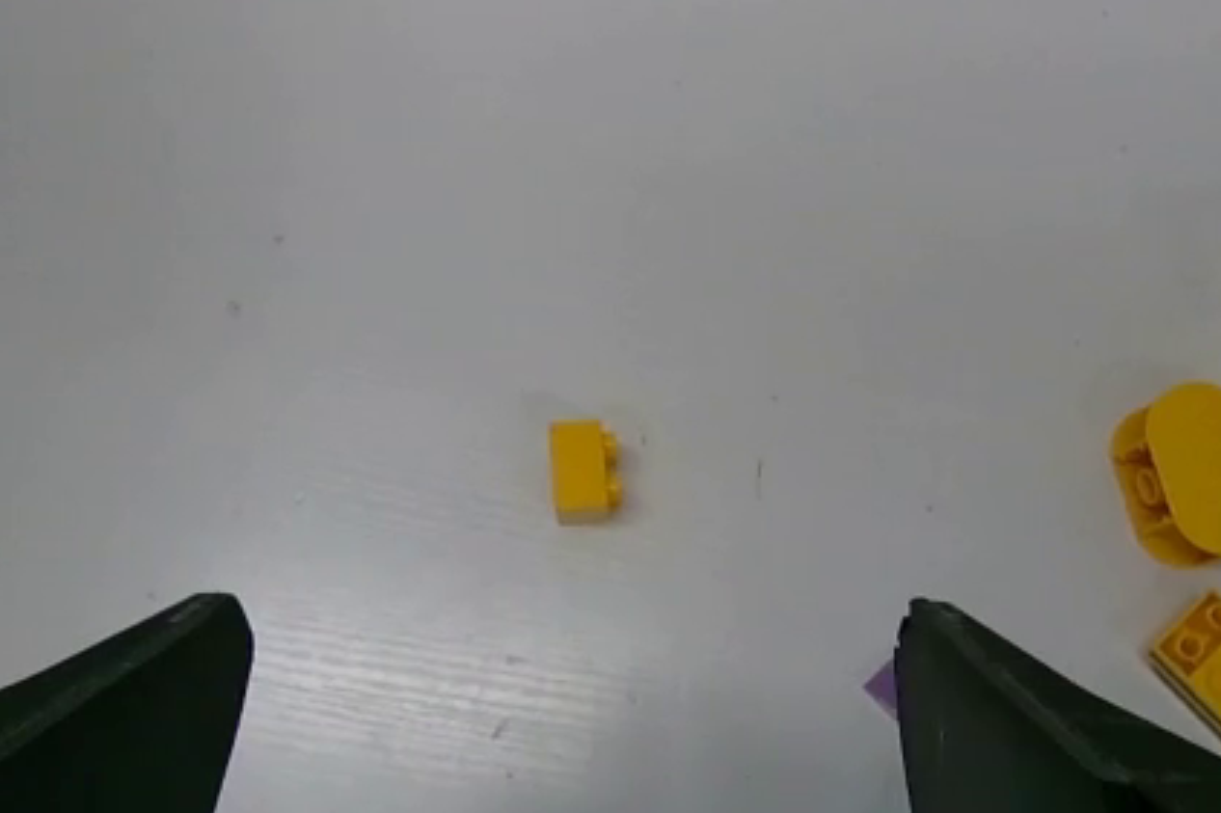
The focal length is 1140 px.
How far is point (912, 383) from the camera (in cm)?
43.4
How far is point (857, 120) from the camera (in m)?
0.457
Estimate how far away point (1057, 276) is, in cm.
44.2
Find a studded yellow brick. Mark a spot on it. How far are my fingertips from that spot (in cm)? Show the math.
Where the fingertips would meet: at (546, 627), depth ≈ 14.9 cm
Studded yellow brick: at (583, 452), depth ≈ 40.1 cm
Ahead = object depth - fingertip depth = 40.1 - 14.9 = 25.2 cm
Right of the fingertips ≈ 0.2 cm
Down from the fingertips ≈ -3.3 cm
Straight-line distance = √(ahead² + right² + down²) = √(25.2² + 0.2² + (-3.3)²) = 25.4 cm
